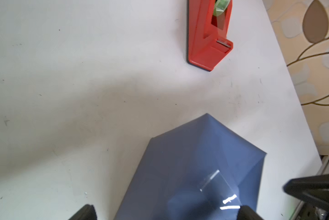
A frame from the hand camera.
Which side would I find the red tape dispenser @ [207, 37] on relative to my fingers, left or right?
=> right
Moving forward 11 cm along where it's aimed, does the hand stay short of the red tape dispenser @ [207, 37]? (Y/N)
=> Y
